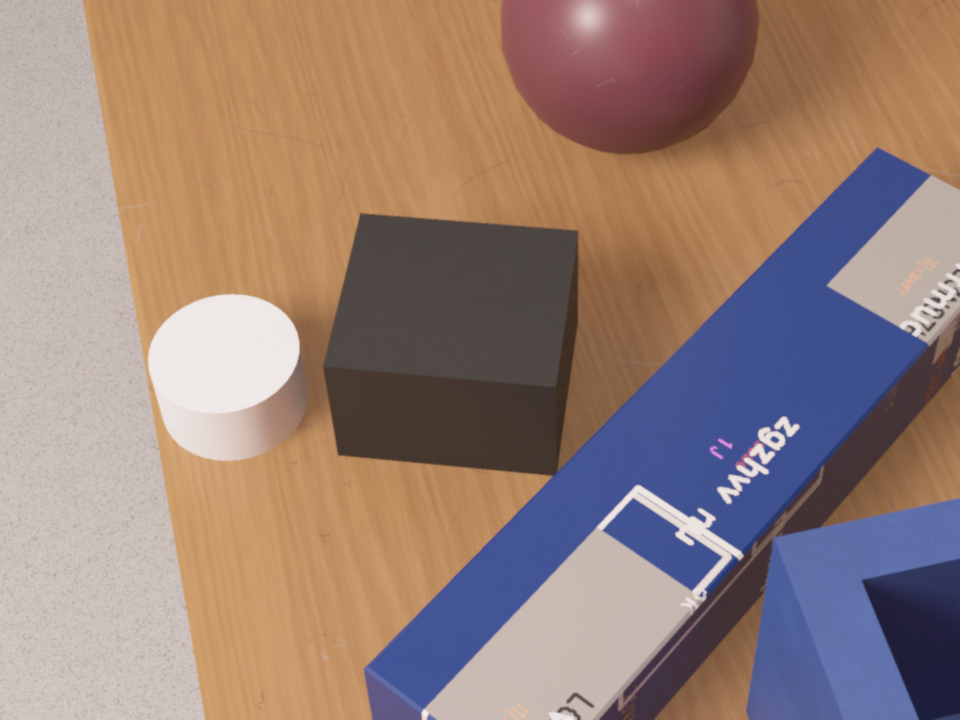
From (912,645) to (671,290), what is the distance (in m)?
0.15

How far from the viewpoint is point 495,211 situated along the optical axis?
0.54 m

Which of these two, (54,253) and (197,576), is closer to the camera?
(197,576)

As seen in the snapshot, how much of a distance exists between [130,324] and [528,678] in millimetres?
1017

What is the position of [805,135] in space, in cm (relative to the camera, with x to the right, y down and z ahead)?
(9.6, -6.6, 55.1)

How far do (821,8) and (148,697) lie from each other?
75.7 cm

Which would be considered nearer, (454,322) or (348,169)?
(454,322)

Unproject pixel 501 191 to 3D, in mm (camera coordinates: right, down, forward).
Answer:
(6, -49, 541)

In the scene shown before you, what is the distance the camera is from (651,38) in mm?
494

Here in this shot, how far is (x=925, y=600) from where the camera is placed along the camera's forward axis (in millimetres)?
383

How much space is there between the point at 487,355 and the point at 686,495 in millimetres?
61

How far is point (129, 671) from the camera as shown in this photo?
3.942 feet

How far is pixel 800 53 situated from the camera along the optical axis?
572mm

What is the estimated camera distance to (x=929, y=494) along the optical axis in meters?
0.47

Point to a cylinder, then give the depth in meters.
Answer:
(229,377), 0.476 meters

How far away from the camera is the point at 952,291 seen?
1.534 ft

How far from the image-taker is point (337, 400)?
0.47 metres

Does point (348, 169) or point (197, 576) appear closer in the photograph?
point (197, 576)
